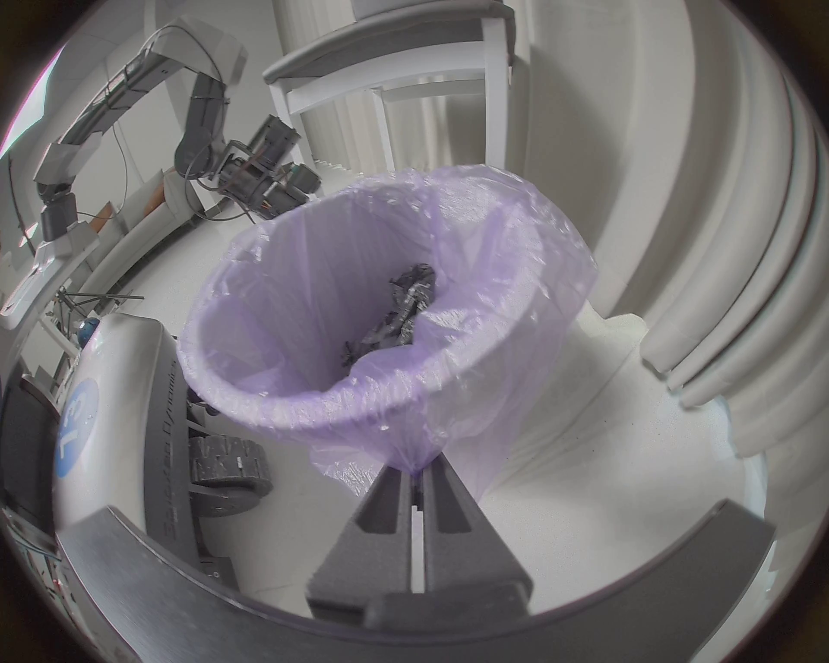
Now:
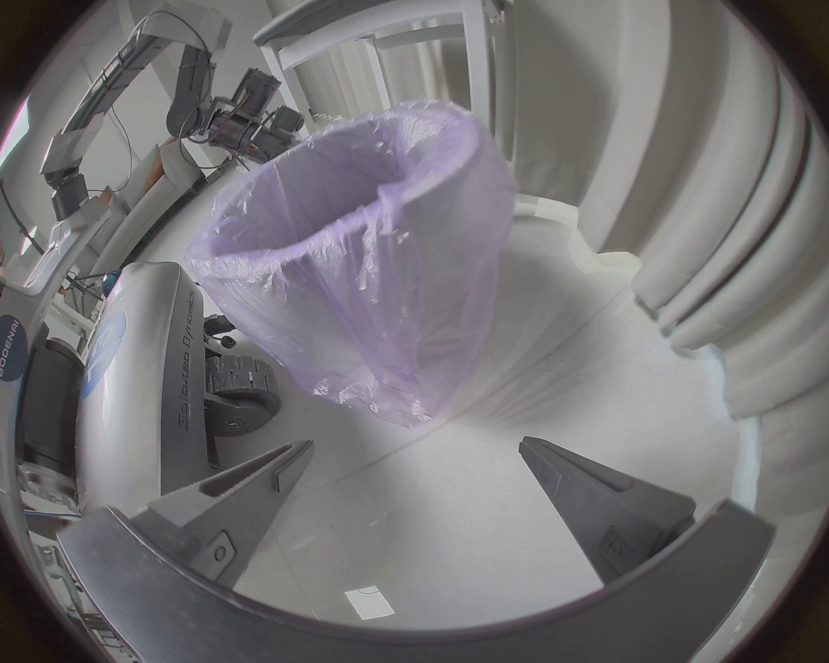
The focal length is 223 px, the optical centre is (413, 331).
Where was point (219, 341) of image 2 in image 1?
[204, 408]
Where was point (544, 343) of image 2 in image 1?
[557, 420]
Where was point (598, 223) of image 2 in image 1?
[606, 290]
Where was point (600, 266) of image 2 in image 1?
[605, 328]
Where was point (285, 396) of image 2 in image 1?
[278, 478]
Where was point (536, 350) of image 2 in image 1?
[550, 428]
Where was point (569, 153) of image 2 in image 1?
[575, 216]
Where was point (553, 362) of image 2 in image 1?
[567, 439]
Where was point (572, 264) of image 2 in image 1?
[579, 330]
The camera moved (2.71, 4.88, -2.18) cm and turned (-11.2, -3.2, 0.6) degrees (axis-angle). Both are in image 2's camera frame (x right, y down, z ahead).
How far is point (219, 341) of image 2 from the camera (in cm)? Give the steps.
Same point in image 1: (204, 408)
Lens distortion: too large to triangulate
Depth by eye ≈ 30.5 cm
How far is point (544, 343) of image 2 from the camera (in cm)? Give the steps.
Same point in image 1: (557, 420)
Lens distortion: too large to triangulate
Depth by eye ≈ 28.4 cm
